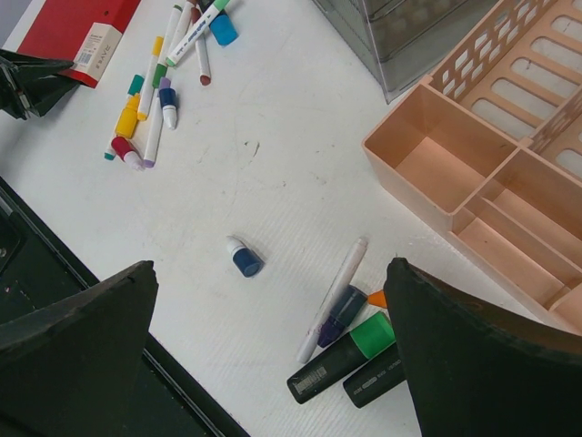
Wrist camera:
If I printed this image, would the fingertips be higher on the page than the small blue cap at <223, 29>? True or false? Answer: false
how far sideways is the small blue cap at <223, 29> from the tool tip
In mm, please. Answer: left: 60 millimetres
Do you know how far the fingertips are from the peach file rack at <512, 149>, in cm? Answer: 20.1 centimetres
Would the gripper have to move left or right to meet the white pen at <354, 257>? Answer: right
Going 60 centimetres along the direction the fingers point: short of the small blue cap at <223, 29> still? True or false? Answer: false
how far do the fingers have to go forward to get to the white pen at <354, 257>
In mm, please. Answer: 121 millimetres
